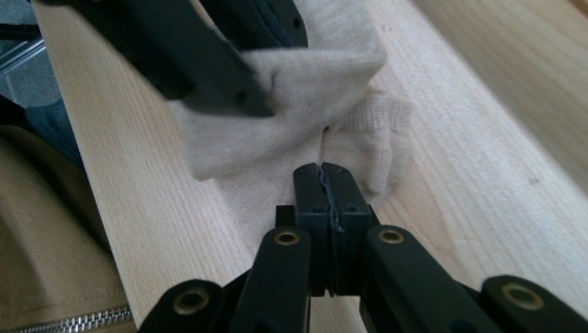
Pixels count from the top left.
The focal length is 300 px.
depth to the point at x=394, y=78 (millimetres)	124
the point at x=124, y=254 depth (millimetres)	132
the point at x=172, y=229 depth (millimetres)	129
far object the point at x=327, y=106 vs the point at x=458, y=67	point at x=458, y=67
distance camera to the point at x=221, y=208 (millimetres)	127
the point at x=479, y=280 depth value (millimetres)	102
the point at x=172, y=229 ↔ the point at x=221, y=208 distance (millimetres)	24
